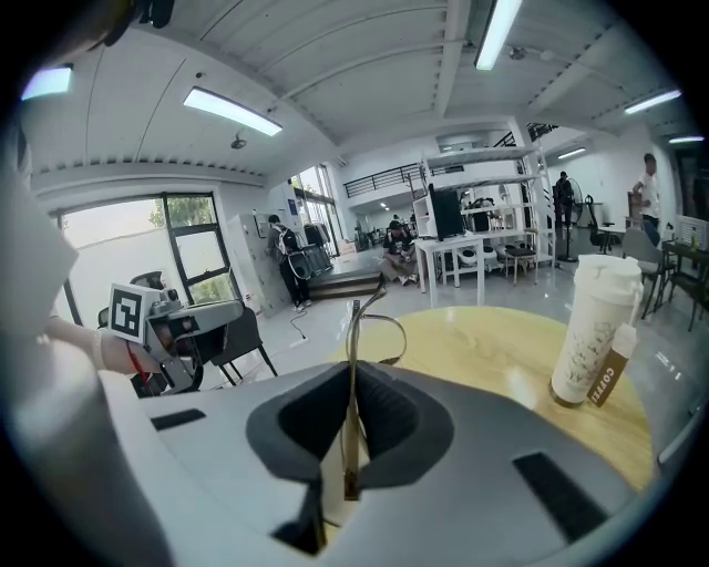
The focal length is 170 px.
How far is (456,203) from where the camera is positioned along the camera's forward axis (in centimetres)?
147.2

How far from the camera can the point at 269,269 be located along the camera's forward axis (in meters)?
2.886

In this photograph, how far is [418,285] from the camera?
258.9cm

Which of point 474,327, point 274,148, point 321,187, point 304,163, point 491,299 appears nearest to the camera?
point 474,327

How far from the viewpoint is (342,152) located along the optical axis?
105.08 inches

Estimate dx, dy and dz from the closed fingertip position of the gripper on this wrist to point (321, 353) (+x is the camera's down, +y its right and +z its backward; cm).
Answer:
(65.9, -29.7, -144.7)

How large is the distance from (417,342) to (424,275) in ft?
7.976

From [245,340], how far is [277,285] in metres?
2.134

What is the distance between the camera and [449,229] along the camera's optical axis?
60.49 inches

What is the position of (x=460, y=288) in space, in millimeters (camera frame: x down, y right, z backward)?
(97, 1479, -2072)

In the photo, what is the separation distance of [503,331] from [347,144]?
3.510 metres

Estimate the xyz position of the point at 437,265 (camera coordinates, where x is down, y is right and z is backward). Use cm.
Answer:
(-27.6, 143.3, -266.4)

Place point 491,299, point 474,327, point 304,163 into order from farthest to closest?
point 304,163
point 491,299
point 474,327

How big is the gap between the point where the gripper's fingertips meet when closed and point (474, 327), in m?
0.373

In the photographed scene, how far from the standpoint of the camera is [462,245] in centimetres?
131.1

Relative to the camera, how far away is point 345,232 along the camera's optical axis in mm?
5166

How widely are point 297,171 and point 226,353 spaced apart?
135.60 inches

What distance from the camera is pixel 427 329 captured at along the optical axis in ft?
1.273

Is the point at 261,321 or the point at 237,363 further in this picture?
the point at 261,321

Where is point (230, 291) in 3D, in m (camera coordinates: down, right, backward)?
(0.202, -2.359, -2.824)

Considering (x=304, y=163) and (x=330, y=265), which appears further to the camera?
(x=330, y=265)

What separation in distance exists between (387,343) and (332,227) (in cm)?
519.7

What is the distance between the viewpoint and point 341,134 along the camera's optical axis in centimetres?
247.4

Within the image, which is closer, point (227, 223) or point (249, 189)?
point (227, 223)

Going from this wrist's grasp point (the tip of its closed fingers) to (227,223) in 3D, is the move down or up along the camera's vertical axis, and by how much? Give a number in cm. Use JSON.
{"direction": "up", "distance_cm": 109.3}

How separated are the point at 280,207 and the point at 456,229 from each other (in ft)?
12.701

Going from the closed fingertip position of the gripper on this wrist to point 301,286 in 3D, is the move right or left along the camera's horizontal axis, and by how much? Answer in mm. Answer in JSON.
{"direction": "left", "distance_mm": 945}
